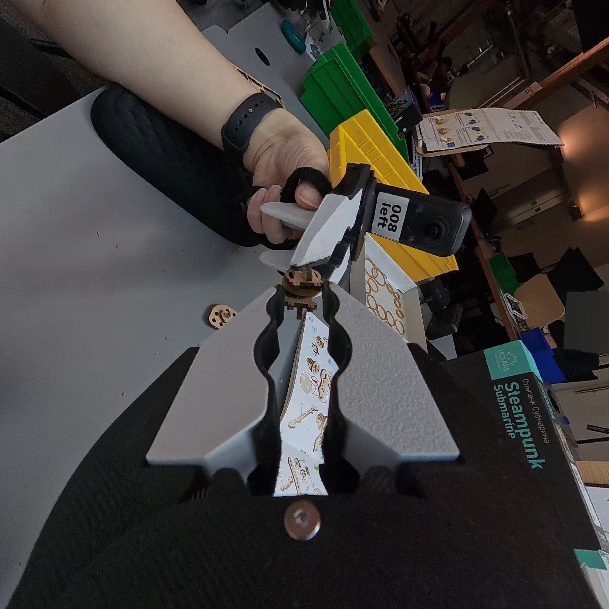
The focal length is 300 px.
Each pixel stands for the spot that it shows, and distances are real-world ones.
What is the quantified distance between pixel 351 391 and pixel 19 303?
19.9cm

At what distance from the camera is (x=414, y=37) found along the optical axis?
4.97 metres

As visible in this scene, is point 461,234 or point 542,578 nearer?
point 542,578

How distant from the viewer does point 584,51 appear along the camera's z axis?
3.82m

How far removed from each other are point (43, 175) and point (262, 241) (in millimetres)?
176

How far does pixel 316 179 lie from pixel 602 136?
290.84 inches

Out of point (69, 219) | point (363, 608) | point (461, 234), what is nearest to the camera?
point (363, 608)

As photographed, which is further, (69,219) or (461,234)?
(461,234)

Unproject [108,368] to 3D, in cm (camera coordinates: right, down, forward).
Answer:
(-12.3, 4.1, 18.9)

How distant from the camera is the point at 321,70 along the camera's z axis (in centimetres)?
58.9

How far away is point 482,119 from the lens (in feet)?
3.65

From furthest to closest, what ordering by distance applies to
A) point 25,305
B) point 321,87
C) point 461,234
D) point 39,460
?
1. point 321,87
2. point 461,234
3. point 25,305
4. point 39,460

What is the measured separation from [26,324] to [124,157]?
0.524ft

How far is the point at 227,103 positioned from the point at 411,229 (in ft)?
0.65

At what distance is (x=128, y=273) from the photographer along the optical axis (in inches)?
8.79

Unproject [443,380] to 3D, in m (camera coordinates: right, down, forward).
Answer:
(0.038, 0.021, 0.081)

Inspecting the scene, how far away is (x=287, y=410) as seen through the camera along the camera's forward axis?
10.36 inches

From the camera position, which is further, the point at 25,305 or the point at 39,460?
the point at 25,305

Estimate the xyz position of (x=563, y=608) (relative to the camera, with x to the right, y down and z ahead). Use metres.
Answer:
(0.038, 0.045, 0.042)

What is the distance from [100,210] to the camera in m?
0.23

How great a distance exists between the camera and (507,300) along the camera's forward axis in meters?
2.01

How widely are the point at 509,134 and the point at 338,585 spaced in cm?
136.1

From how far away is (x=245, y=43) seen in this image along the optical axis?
21.70 inches
